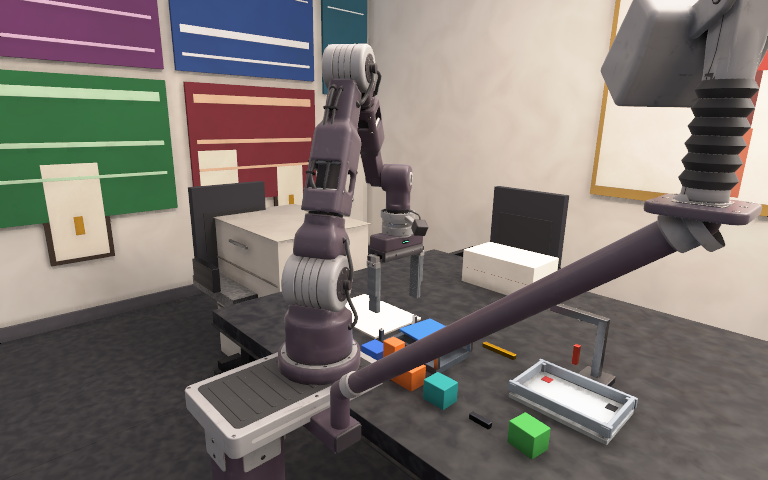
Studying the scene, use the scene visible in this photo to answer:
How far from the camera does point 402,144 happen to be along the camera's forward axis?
417.4 centimetres

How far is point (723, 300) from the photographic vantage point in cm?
258.8

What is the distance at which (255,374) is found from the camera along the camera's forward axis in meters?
0.683

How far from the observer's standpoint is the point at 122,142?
9.819ft

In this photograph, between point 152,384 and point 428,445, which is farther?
point 152,384

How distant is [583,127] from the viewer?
9.799 ft

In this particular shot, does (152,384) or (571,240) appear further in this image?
(571,240)

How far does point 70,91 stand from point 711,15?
10.875ft

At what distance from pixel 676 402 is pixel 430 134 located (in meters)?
3.155

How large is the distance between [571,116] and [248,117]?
2364mm

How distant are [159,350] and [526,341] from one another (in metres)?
2.263

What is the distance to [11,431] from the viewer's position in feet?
6.581

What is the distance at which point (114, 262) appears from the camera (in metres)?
3.141

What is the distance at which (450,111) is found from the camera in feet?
12.233

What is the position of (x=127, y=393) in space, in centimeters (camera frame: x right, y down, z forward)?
(-128.7, 77.0, 229.3)

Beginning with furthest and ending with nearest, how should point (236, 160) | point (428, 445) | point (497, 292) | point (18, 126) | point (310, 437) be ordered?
point (236, 160) > point (18, 126) > point (310, 437) > point (497, 292) > point (428, 445)

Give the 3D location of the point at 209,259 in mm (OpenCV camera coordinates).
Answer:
(-955, 107, 2502)

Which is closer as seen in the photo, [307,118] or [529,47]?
[529,47]

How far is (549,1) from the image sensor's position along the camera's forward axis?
3010mm

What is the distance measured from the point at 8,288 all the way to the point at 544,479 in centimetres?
321.8

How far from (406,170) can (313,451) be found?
1.498 metres

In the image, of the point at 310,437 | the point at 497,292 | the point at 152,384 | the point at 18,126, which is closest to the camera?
the point at 497,292

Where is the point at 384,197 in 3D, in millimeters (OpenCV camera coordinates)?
(5, -415, 4464)
